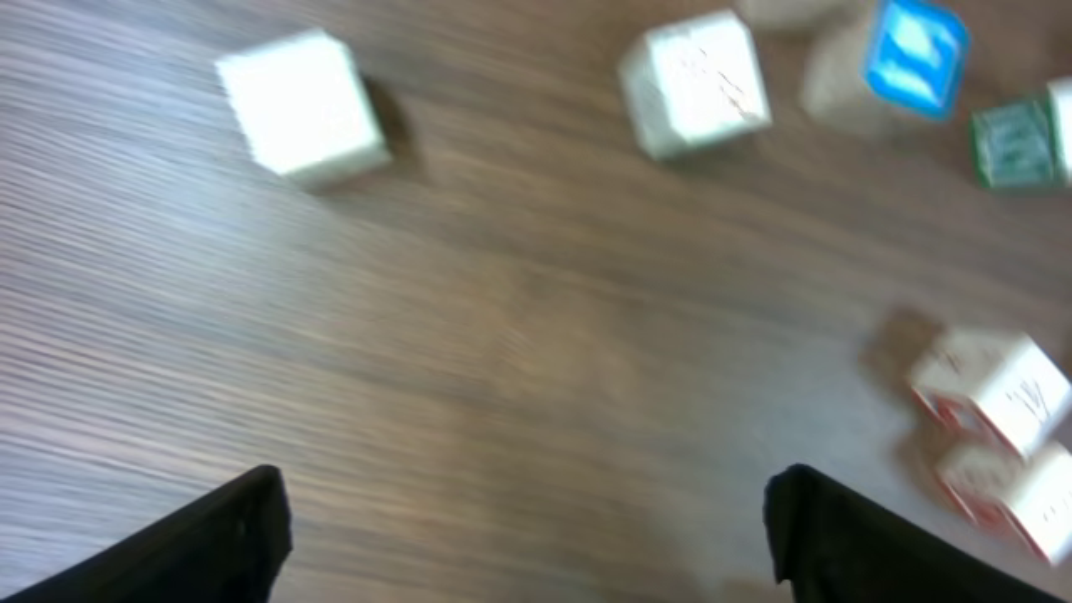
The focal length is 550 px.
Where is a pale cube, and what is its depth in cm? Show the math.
Position in the image: (292, 82)
Opposite edges: (244, 134), (362, 87)
Size in the image = sqrt((362 - 244)^2 + (134 - 87)^2) = 127 px
Real size: about 3.4 cm
Depth = focal length * real size / size in the image = 550 * 3.4 / 127 = 14.7 cm
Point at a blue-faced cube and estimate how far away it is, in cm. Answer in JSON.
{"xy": [888, 59], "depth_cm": 17.0}
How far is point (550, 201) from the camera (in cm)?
18.8
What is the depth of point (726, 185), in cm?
19.7
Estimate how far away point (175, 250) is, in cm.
17.1
